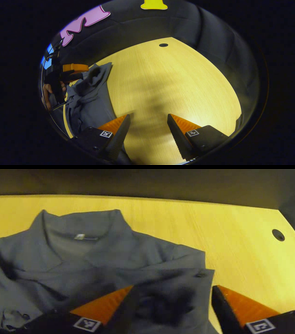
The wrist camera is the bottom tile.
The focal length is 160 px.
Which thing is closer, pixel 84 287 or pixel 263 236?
pixel 84 287

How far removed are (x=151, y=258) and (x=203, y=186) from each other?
197mm

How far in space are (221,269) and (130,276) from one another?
16.0cm

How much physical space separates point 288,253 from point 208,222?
0.27 m

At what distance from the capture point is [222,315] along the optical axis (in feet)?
0.35

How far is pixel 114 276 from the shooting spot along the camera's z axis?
241 mm

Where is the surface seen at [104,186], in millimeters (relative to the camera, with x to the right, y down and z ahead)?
(-94, -144, 280)

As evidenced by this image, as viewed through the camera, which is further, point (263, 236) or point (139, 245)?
point (263, 236)

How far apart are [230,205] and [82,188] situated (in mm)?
390

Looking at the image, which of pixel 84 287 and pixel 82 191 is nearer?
pixel 84 287

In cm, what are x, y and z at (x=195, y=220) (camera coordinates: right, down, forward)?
(10.4, -7.6, 32.0)

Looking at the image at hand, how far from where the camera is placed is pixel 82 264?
246mm

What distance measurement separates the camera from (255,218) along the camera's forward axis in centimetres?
35.4

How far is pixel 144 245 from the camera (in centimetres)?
26.6

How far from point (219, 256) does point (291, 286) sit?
0.22m

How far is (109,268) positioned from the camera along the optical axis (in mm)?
247

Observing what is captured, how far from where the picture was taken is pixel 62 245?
255 millimetres

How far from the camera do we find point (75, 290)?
22.2cm

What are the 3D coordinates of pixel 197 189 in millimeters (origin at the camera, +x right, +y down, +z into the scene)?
(105, -148, 289)

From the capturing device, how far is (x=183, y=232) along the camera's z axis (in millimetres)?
299

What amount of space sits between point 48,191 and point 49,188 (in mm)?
20
